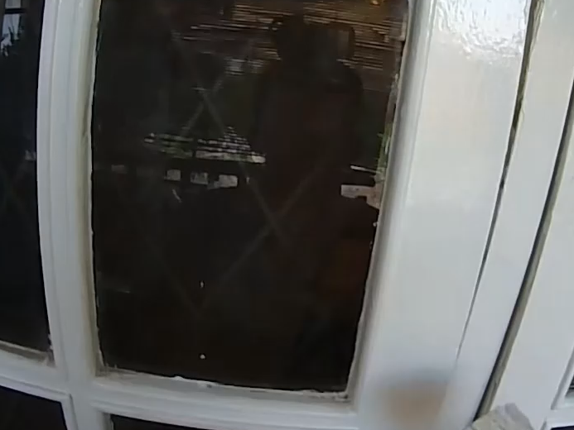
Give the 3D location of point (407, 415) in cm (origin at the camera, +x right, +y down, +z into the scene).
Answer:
(9.8, 17.2, 40.1)

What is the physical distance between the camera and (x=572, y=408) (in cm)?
40.2

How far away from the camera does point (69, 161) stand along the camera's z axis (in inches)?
12.98

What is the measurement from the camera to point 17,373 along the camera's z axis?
1.291 ft

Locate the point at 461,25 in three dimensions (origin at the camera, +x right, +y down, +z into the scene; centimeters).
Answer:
(11.2, -12.2, 29.9)

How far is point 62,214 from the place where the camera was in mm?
343

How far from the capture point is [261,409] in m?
0.39

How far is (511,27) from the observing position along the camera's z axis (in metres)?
0.30

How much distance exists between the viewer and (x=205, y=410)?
15.49 inches

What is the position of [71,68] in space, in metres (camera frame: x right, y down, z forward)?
(-0.146, -0.095, 0.310)

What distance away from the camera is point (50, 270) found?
1.177 ft

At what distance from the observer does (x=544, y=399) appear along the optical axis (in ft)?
1.32
